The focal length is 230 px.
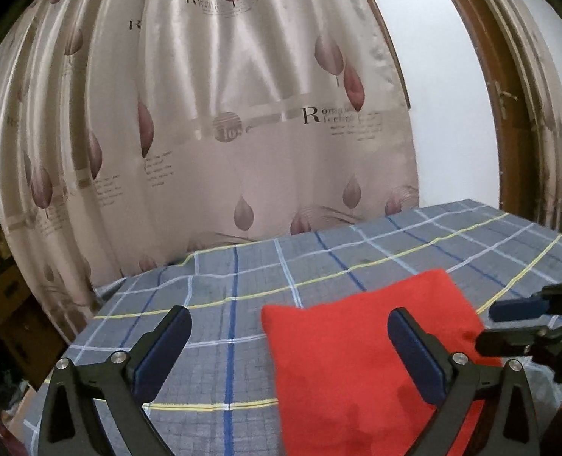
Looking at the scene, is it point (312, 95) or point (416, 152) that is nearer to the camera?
point (312, 95)

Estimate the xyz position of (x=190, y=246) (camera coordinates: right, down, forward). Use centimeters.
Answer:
(-24.2, 4.9, 58.8)

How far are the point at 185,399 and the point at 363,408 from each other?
8.06 inches

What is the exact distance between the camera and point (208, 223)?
57.6 centimetres

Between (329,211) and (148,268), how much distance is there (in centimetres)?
53.1

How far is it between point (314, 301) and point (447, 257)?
0.287 m

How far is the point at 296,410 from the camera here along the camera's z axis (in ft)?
0.593

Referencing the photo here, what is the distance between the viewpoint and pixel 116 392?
0.043m

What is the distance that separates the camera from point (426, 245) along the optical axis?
443 mm

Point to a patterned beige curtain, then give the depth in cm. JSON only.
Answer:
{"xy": [231, 134], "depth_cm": 51.3}

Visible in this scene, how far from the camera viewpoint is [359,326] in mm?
270

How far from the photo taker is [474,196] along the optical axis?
2.081 feet

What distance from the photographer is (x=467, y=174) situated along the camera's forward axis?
60.6 cm

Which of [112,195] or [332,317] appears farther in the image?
[112,195]

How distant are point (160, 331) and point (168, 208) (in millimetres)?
523

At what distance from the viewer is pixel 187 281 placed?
0.491m

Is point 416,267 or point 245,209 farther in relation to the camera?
point 245,209

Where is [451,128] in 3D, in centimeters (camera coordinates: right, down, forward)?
(54.4, -33.1, 55.5)

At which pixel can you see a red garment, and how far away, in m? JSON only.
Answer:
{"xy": [356, 365], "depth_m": 0.217}

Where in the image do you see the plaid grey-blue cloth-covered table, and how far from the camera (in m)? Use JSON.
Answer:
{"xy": [220, 285], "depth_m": 0.454}
